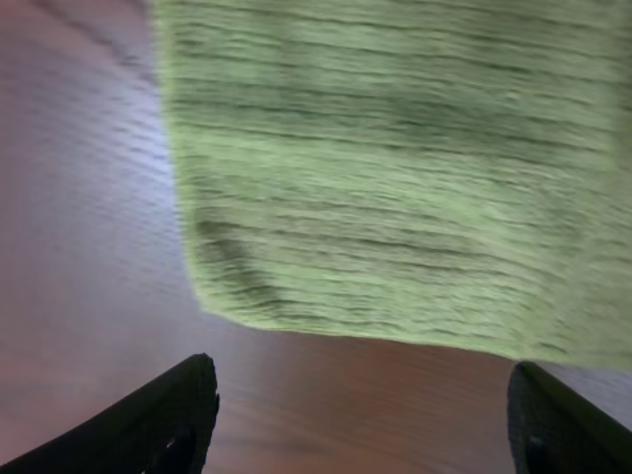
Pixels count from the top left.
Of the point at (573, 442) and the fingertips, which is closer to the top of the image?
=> The fingertips.
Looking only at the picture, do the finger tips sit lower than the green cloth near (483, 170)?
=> Yes.
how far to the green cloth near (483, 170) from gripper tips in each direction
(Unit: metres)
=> 0.045 m to the right, 0.028 m up and 0.081 m forward.
